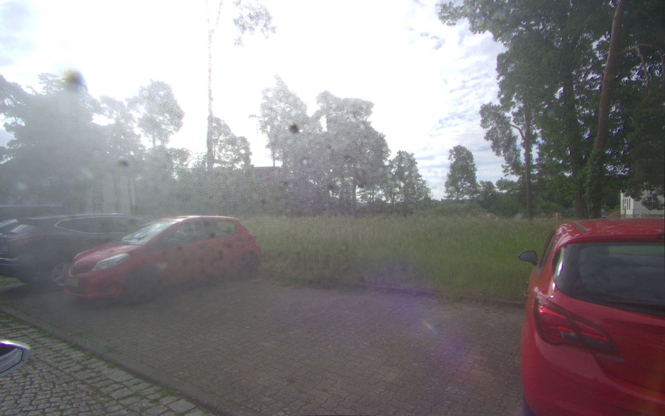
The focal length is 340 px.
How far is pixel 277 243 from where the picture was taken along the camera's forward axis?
10428mm

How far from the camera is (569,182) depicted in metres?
22.9

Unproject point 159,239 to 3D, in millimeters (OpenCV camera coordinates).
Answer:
(-3266, 448, 6393)

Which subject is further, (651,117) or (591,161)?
(591,161)

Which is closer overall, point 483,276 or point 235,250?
point 483,276

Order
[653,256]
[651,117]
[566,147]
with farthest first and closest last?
[566,147] → [651,117] → [653,256]

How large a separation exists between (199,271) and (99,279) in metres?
1.77

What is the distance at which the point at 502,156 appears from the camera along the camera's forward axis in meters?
42.1

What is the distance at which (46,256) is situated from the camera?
700 cm

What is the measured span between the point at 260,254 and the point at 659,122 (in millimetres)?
17675

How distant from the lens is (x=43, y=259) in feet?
22.8

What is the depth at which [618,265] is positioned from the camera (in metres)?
2.15

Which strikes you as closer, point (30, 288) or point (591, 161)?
point (30, 288)

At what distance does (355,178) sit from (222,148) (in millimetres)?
34375

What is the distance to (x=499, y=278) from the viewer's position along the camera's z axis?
6.07 m

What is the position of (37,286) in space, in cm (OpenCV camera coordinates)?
(-667, 156, 769)

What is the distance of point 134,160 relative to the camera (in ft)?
234

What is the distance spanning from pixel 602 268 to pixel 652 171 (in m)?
18.6

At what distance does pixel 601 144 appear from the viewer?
1934cm

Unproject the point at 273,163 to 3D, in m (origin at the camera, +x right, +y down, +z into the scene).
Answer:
(-10.70, -8.75, 61.02)

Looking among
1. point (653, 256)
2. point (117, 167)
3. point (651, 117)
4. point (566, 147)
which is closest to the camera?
point (653, 256)

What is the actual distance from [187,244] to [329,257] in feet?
10.3

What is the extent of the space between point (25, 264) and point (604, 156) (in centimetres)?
2534
